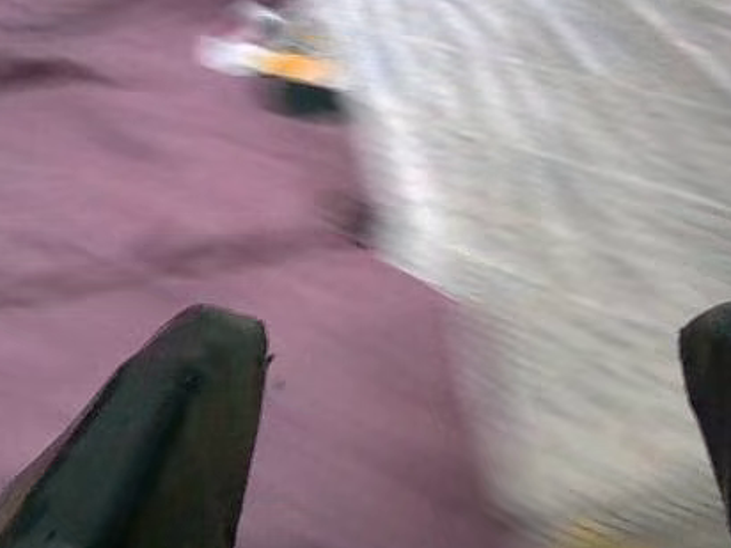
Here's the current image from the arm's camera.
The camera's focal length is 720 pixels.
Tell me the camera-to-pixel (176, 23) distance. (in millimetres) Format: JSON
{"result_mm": 485}
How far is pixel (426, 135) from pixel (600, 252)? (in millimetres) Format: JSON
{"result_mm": 132}
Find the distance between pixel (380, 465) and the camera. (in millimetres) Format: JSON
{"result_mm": 223}
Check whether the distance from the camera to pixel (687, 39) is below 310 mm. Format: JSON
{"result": false}
